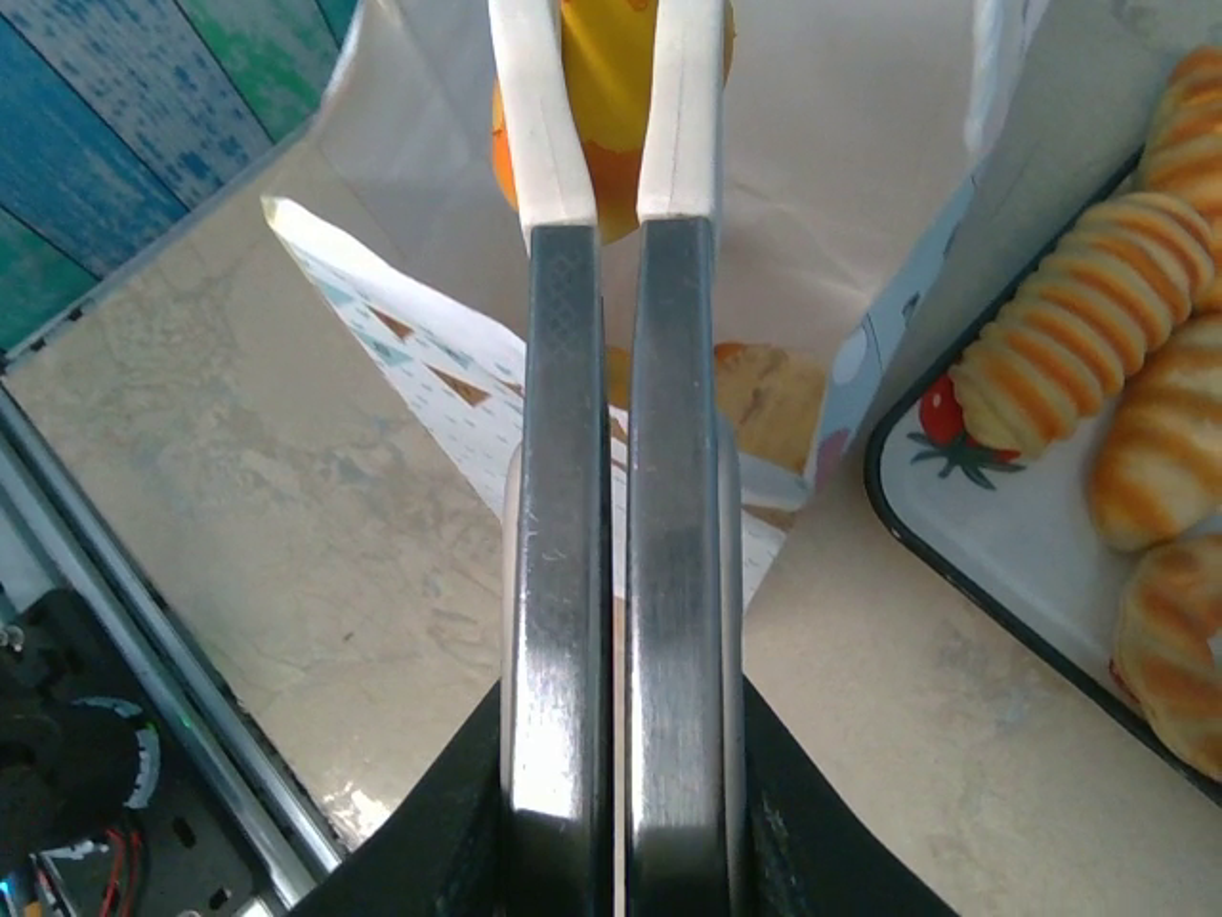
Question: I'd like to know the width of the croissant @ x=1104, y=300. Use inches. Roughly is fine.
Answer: 3 in.

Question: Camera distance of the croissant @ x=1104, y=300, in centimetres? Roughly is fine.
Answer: 35 cm.

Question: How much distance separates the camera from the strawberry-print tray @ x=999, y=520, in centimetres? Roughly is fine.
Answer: 36 cm.

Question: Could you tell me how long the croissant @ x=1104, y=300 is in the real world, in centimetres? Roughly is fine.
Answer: 15 cm.

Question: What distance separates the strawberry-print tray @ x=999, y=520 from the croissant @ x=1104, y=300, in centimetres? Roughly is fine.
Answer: 11 cm.

